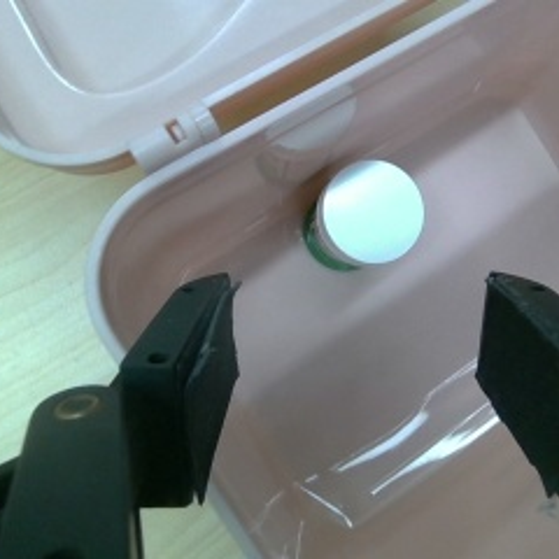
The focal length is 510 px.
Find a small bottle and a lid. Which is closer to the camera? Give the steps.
Small bottle: at (362, 227), depth ≈ 19.1 cm
Lid: at (94, 82), depth ≈ 13.7 cm
Comparison: 13.7 < 19.1
Closer to the camera: lid
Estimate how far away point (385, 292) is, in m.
0.247
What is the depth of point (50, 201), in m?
0.228
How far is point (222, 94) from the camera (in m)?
0.116
